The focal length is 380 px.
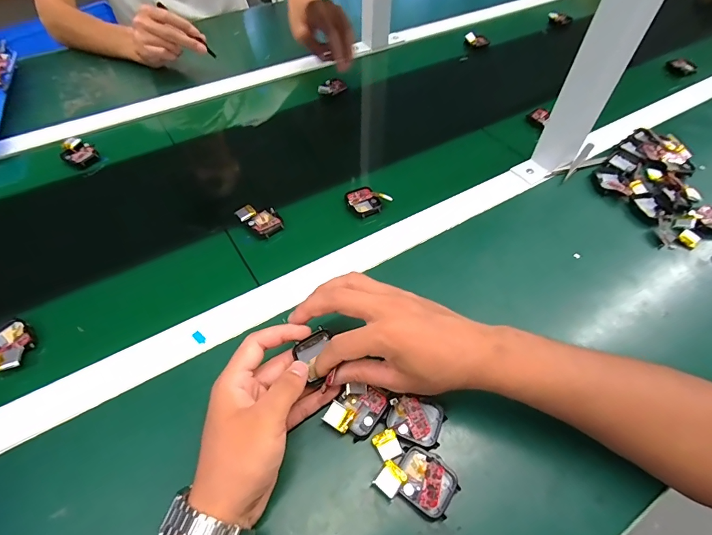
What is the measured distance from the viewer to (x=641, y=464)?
28.1cm

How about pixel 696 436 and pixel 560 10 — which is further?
pixel 560 10

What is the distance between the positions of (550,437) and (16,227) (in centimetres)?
126.9

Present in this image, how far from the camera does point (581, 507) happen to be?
0.949 feet

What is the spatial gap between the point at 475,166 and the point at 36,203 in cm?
111.2

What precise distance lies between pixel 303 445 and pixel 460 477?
5.05 inches

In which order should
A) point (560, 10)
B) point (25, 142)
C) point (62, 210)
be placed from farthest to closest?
point (62, 210), point (560, 10), point (25, 142)

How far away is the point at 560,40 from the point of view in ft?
2.549

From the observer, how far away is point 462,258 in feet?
1.394

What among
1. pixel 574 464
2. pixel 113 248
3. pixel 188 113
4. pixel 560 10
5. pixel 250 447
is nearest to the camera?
pixel 250 447

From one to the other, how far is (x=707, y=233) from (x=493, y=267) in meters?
0.260

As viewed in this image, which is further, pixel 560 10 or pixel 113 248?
pixel 113 248

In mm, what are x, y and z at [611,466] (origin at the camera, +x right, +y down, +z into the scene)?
(201, 157, 297)

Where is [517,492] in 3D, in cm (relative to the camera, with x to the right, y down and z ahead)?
(12.5, 17.5, 29.4)

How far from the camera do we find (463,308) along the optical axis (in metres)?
0.398

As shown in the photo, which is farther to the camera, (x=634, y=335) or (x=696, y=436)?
(x=634, y=335)

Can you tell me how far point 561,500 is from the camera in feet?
0.958

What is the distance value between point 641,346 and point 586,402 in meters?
0.156

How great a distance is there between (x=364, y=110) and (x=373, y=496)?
0.762 metres

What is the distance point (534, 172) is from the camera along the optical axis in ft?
1.656

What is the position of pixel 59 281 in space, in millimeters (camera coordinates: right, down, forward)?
(-852, 40, 1084)

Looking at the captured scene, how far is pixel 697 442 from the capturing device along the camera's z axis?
252 millimetres

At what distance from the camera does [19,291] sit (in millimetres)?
1012
